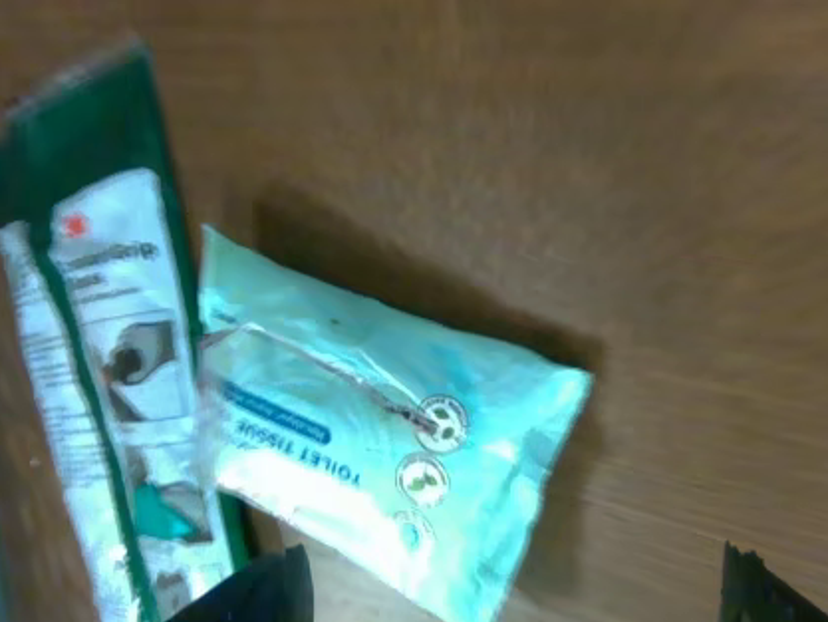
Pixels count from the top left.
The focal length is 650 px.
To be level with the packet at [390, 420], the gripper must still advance 0.067 meters.
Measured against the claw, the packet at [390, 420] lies left.
